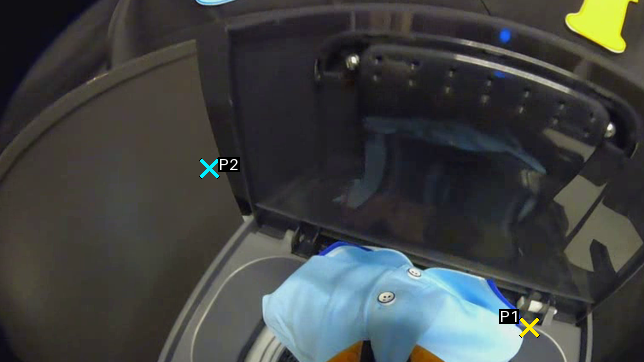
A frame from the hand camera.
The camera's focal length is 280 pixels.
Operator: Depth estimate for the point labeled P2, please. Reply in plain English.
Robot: 29.6 centimeters.
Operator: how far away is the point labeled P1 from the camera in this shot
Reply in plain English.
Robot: It's about 14.9 centimeters away.
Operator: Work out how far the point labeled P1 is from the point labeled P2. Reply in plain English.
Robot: Somewhere around 35.9 centimeters.
